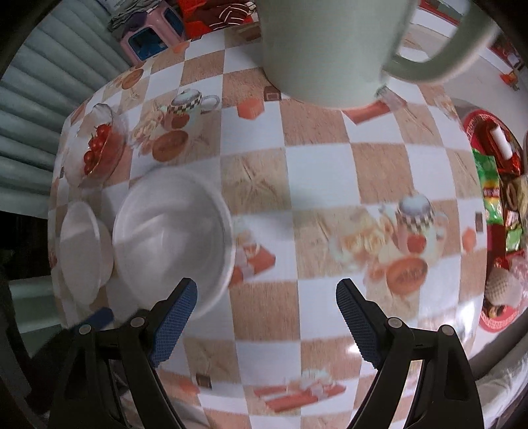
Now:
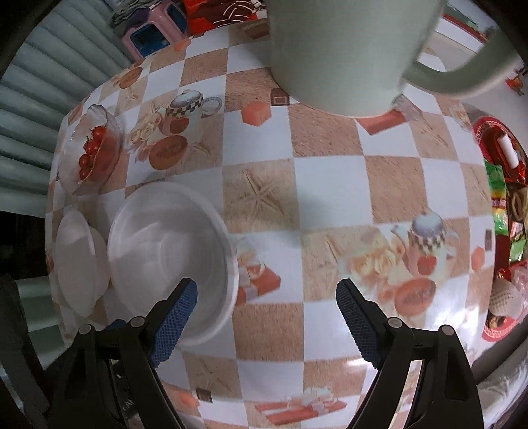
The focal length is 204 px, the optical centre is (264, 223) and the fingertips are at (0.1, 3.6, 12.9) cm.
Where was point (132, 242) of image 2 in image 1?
[136, 229]
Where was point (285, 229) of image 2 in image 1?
[279, 211]
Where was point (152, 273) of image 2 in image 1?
[155, 258]
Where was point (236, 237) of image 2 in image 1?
[233, 219]
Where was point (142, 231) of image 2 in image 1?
[145, 219]
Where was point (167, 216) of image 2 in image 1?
[169, 204]
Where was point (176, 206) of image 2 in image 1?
[177, 194]
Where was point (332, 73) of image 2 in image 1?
[317, 69]
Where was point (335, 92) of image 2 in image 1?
[321, 86]
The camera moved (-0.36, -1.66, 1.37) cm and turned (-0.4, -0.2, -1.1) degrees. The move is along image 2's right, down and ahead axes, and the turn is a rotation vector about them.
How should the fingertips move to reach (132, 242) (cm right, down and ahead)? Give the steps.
In image 1: (136, 229)
Lens distortion: too large to triangulate
Depth by eye ≈ 15.7 cm
Right of the camera ≈ -11.9 cm
Down from the camera ≈ 1.7 cm
Offset = (right, down, depth) - fingertips = (-11.9, 1.7, 15.7) - (0.1, 3.6, 12.9) = (-12.0, -1.9, 2.8) cm
Between the fingers? no
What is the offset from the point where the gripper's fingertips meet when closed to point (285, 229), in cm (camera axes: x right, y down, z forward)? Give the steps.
In image 1: (279, 211)
Lens distortion: small
With the camera's turn undone = (279, 211) rotated by (0.4, 0.2, 1.1) degrees = (280, 210)
Shift in y = 210 - 229 = -19 px
Pixels from centre = 210 - 223 = -13 px
Depth = (focal length × move down - pixels from centre × move ahead) / shift = (204 × (-1.66) - (-13) × 1.37) / (-19) = (-338.64 - (-17.81)) / (-19) = -320.83 / (-19) = 16.9 cm
Right of the camera = (x - centre x) × depth / focal length = (285 - 264) × 16.9 / 204 = 1.7 cm
Down from the camera = (y - centre y) × depth / focal length = (229 - 223) × 16.9 / 204 = 0.5 cm
Offset = (right, down, depth) - fingertips = (1.7, 0.5, 16.9) - (0.1, 3.6, 12.9) = (1.6, -3.1, 4.0) cm
Between the fingers? no
